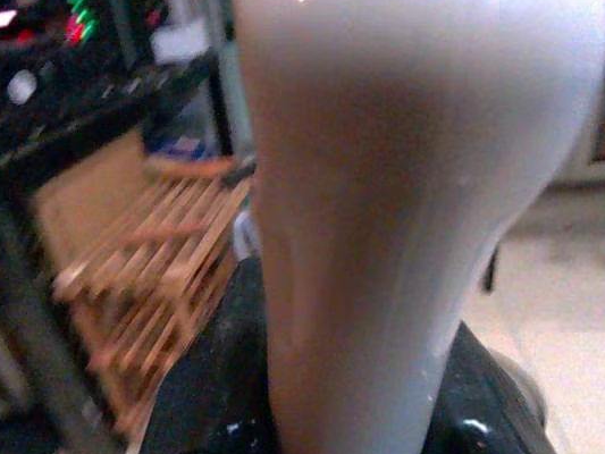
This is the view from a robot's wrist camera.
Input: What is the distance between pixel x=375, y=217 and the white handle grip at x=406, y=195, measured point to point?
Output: about 0.005 m
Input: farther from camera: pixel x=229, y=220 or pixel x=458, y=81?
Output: pixel x=229, y=220
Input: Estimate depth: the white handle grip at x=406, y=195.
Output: about 0.055 m
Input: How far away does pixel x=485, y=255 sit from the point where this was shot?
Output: about 0.064 m
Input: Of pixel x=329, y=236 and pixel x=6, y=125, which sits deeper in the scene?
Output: pixel x=6, y=125
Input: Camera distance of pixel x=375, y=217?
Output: about 0.057 m
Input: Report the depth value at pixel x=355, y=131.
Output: about 0.053 m
